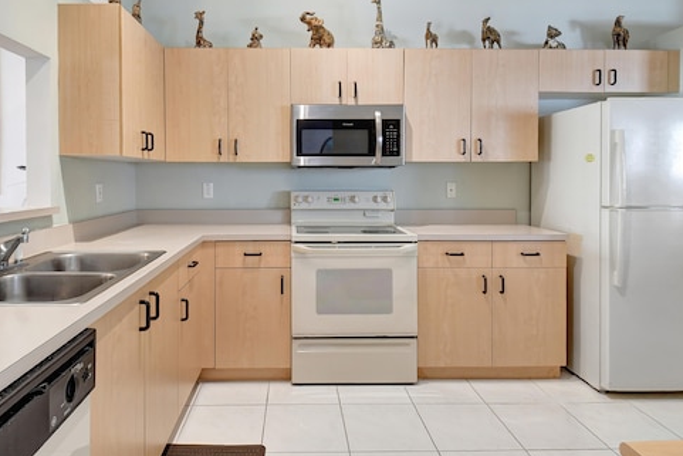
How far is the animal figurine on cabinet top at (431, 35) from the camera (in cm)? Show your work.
Opposite edges: (430, 21), (430, 48)
Real size ~ 18.0 cm
Apparent size = 48 - 21 = 27 px
Focal length ~ 540 px
Depth = focal length * real size / apparent size = 540 * 18.0 / 27 = 360.0 cm
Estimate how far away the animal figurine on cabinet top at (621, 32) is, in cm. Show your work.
Opposite edges: (620, 15), (620, 49)
Real size ~ 22.8 cm
Apparent size = 49 - 15 = 34 px
Depth = focal length * real size / apparent size = 540 * 22.8 / 34 = 362.1 cm
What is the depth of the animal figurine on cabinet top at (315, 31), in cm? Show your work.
Opposite edges: (311, 11), (324, 48)
Real size ~ 25.0 cm
Apparent size = sqrt((324 - 311)**2 + (48 - 11)**2) = 39 px
Depth = focal length * real size / apparent size = 540 * 25.0 / 39 = 346.2 cm
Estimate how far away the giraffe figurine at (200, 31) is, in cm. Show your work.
Opposite edges: (203, 10), (204, 48)
Real size ~ 24.9 cm
Apparent size = sqrt((204 - 203)**2 + (48 - 10)**2) = 38 px
Depth = focal length * real size / apparent size = 540 * 24.9 / 38 = 353.8 cm
